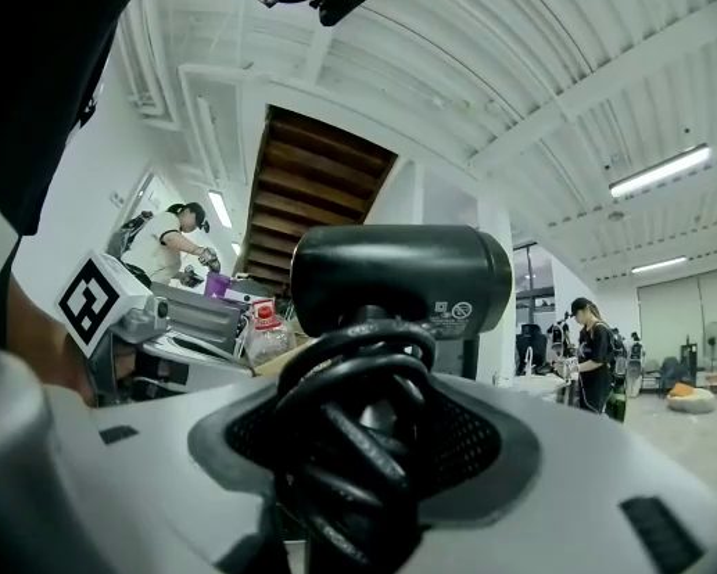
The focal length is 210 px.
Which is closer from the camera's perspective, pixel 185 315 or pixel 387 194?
pixel 185 315

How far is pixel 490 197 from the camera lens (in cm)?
181.0

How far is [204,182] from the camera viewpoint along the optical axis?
2.30 m

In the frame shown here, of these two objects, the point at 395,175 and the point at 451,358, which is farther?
the point at 395,175

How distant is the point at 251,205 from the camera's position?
1.98m

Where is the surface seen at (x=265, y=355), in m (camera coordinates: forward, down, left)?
(0.865, 0.305, 0.408)

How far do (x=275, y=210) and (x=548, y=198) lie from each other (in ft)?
10.98

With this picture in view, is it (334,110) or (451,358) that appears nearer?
(334,110)

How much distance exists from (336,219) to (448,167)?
1.32 meters

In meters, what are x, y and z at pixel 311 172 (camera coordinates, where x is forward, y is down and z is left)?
(1.904, -1.148, 0.485)

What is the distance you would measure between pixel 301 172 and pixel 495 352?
8.069 ft

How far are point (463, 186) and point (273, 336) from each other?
211.4cm

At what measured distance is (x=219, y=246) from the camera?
11.524 ft

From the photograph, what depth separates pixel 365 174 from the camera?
1.99 metres

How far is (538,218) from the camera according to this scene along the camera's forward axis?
228.7 cm

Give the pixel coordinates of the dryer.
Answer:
(398, 280)

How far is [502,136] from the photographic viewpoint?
135.1cm

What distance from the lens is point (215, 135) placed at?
1523 millimetres
